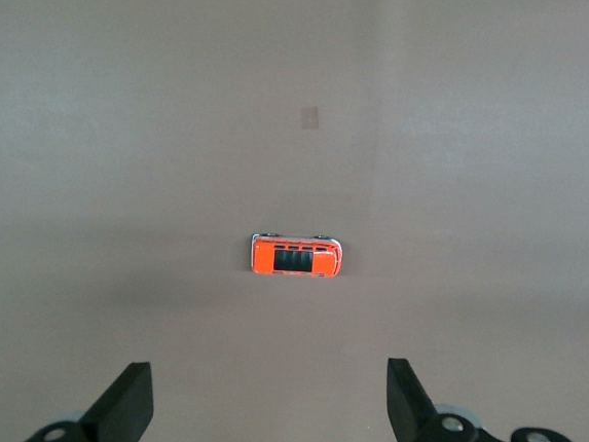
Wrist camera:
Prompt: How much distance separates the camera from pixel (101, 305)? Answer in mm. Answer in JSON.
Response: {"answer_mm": 576}

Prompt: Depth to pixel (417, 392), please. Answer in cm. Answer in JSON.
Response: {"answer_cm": 12.1}

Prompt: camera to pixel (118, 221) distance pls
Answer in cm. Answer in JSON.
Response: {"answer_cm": 56.0}

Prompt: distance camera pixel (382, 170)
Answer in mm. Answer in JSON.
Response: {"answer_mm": 560}

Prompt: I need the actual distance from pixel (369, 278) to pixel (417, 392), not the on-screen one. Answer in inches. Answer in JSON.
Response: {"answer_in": 18.3}

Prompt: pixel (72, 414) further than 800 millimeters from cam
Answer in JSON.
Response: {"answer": false}

